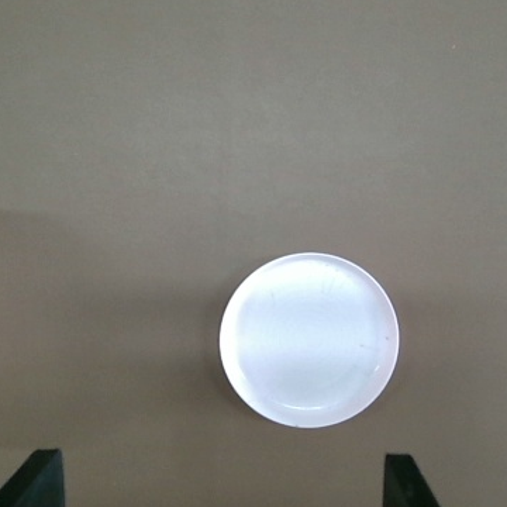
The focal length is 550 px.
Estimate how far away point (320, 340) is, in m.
0.578
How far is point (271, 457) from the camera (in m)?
0.595
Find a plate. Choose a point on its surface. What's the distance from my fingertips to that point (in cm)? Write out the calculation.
Where the fingertips would meet: pixel (229, 466), depth ≈ 16.4 cm
Plate: pixel (310, 330), depth ≈ 57.7 cm
Ahead = object depth - fingertip depth = 57.7 - 16.4 = 41.3 cm
Right of the fingertips ≈ 5.8 cm
Down from the fingertips ≈ 0.5 cm
Total distance = √(ahead² + right² + down²) = √(41.3² + 5.8² + 0.5²) = 41.7 cm
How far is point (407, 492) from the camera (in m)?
0.126
